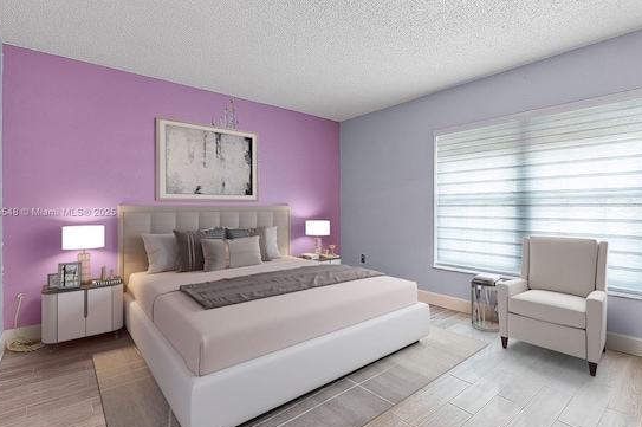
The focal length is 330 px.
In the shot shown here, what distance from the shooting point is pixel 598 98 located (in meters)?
2.81

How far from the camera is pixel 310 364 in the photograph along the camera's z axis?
2183 mm

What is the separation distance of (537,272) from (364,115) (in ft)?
11.1

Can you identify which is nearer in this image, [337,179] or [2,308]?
[2,308]

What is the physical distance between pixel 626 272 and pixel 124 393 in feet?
13.4

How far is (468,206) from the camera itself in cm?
395

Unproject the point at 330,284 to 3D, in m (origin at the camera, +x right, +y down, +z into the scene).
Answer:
(0.09, 0.62, 2.87)

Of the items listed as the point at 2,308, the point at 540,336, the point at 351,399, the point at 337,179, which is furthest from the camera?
the point at 337,179

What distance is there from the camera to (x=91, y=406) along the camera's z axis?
2.20 metres

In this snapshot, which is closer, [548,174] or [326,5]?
[326,5]

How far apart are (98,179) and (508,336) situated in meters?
4.29

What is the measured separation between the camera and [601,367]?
245 cm

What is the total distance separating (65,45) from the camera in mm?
3171

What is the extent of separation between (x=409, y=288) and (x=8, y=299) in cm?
361

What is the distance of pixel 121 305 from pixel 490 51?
14.1 feet

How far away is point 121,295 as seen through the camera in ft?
11.0

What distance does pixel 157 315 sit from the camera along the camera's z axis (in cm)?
254

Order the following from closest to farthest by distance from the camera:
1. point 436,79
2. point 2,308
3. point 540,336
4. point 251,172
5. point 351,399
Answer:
1. point 351,399
2. point 540,336
3. point 2,308
4. point 436,79
5. point 251,172

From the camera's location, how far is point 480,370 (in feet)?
8.16

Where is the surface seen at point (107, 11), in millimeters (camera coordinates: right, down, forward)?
(-1611, -1533, 2623)

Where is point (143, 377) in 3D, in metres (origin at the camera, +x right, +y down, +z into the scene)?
(-1.29, 1.21, 2.53)

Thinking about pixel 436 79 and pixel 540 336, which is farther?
pixel 436 79

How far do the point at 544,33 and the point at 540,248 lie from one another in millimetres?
1908
